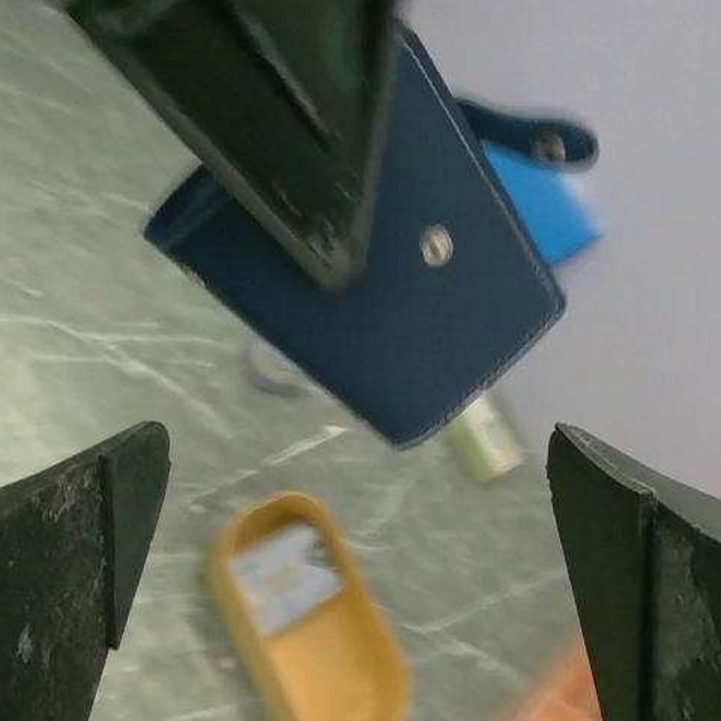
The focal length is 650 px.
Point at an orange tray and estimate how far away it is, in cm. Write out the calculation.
Position in the image: (329, 669)
Edges: (239, 654), (370, 593)
Apparent span = √((370 − 239)² + (654 − 593)²) = 145 px
Real span ≈ 11.1 cm
Distance from the camera = focal length × real span ÷ apparent span = 650 × 11.1 ÷ 145 = 49.8 cm
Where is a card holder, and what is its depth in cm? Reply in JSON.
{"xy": [404, 341], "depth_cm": 18.9}
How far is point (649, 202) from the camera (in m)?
0.68
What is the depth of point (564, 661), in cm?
65.9
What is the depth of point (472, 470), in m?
0.71
